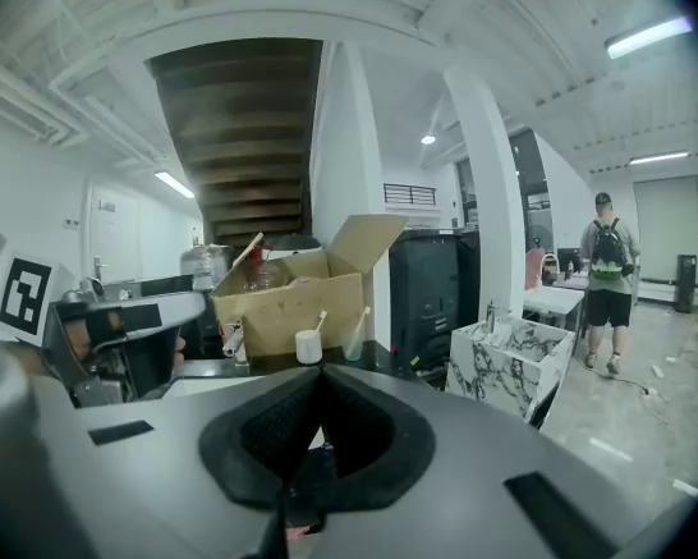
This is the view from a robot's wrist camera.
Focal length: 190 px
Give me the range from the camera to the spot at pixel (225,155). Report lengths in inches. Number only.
54.6
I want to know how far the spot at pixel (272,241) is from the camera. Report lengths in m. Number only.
1.519
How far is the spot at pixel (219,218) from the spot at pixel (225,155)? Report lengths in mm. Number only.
879
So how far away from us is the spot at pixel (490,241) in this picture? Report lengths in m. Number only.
1.159
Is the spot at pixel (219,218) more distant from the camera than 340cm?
no
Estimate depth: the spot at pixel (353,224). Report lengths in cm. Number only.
102.9
